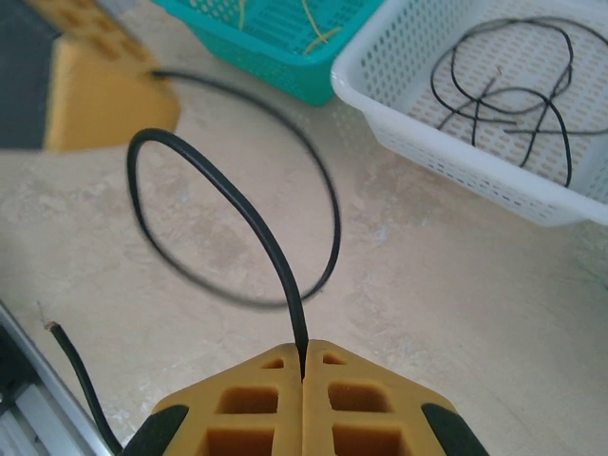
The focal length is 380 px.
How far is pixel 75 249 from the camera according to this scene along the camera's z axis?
421 mm

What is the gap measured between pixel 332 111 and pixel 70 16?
344 millimetres

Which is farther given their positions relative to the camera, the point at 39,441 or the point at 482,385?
the point at 39,441

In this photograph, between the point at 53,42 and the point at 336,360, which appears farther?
the point at 53,42

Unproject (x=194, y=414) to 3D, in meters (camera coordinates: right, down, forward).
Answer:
(-0.018, 0.031, 0.061)

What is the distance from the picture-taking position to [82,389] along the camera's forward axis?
356 millimetres

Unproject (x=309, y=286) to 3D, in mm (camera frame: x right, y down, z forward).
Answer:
(7, 58, 359)

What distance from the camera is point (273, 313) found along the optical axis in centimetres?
35.4

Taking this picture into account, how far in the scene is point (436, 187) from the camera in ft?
1.240

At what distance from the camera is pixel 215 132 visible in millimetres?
455

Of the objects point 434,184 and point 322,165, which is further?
point 322,165

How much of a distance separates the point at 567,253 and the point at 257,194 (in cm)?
30.2

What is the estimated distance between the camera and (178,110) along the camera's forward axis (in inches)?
5.23

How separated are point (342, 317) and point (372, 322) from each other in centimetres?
2.8

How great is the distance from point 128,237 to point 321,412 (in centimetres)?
40.5

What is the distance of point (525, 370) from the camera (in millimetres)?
301

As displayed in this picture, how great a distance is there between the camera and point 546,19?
431 millimetres
